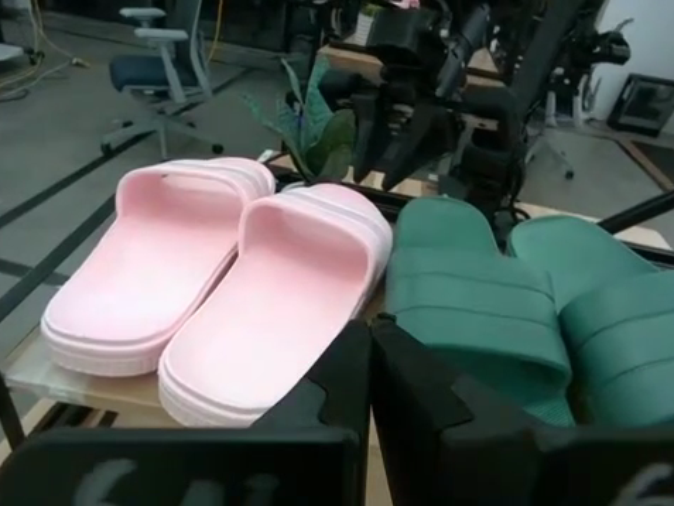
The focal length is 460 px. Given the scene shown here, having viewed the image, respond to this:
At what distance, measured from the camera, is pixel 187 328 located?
24.9 centimetres

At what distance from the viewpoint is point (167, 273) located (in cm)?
28.1

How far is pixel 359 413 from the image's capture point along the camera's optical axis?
62 mm

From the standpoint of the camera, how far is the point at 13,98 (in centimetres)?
308.4

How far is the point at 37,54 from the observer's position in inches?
141.18

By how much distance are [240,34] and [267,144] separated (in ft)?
6.80

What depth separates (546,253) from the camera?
0.35m

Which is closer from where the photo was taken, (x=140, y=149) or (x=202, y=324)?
(x=202, y=324)

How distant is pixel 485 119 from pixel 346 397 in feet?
1.23

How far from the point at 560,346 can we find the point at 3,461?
38.8 cm

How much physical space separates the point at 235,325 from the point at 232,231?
0.09 metres

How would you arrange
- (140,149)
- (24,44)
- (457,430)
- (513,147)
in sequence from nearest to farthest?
(457,430) < (513,147) < (140,149) < (24,44)

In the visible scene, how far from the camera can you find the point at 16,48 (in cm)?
335.3

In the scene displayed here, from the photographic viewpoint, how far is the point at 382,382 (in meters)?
0.09

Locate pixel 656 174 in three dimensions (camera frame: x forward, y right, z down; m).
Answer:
(3.903, 2.686, -0.659)

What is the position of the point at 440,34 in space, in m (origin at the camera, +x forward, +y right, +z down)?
(0.384, 0.086, -0.182)

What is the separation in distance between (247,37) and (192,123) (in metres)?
1.81

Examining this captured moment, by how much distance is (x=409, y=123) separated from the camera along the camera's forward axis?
41.3 cm

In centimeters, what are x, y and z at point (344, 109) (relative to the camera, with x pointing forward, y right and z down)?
(46.6, 0.7, -14.5)

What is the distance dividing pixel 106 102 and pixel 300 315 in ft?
11.96

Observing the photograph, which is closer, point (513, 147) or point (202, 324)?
point (202, 324)

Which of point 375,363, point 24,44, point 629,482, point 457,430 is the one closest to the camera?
point 629,482

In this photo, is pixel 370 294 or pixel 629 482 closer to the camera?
pixel 629 482
